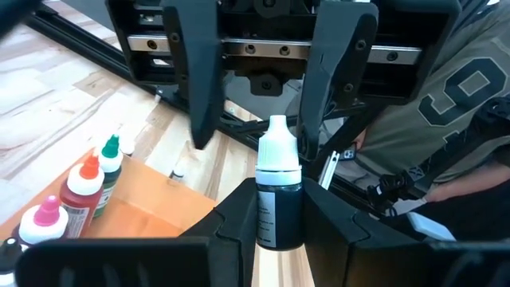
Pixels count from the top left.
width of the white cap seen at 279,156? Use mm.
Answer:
About 14 millimetres
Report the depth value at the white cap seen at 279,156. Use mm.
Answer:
About 94 millimetres
